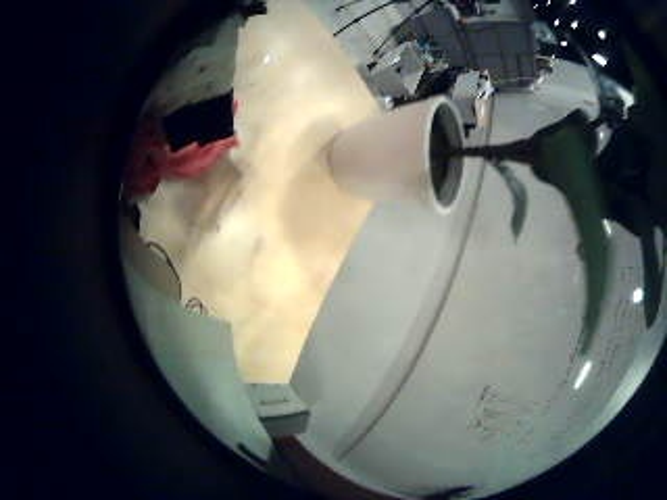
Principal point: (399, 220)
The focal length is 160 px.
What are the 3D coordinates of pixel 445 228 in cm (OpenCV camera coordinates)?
(22.0, 3.8, 75.0)

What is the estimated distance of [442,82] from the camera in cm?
93.1

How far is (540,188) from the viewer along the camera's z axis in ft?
2.023

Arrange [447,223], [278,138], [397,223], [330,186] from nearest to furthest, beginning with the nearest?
1. [278,138]
2. [330,186]
3. [447,223]
4. [397,223]

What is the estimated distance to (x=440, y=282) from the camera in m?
0.643

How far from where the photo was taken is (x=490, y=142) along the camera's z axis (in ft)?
3.029

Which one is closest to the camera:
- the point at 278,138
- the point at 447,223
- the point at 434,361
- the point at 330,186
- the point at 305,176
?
the point at 278,138

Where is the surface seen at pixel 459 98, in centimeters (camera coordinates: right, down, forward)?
(33.7, -69.1, 71.2)

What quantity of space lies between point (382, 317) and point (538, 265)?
0.720 metres

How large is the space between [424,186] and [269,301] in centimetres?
33.8

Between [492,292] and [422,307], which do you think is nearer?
[492,292]

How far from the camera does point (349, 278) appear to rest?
83.3cm

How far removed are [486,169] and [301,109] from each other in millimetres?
911

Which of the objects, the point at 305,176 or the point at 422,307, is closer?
the point at 305,176

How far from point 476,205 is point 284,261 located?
31.38 inches

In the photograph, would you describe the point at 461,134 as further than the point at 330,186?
No

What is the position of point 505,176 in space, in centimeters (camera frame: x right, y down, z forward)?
(13.3, -5.6, 17.0)

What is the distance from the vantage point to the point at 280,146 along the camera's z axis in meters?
0.203

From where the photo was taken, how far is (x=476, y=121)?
0.809 meters

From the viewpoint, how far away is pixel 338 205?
0.321m

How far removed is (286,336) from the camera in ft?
0.797

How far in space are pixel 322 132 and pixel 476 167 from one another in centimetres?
85.5

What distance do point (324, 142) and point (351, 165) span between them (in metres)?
0.096
